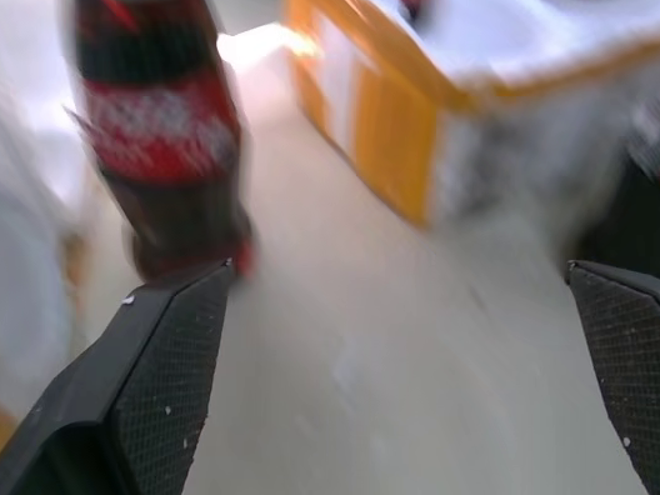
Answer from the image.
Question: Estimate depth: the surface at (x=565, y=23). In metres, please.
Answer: 0.236m.

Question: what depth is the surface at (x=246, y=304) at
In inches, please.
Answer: 9.6in.

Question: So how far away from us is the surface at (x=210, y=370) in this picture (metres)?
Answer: 0.090m.

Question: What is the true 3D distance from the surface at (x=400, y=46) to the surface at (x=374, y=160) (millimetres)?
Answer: 72mm.

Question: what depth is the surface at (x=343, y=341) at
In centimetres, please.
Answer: 23.0cm.

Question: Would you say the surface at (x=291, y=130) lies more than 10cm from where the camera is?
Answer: Yes.

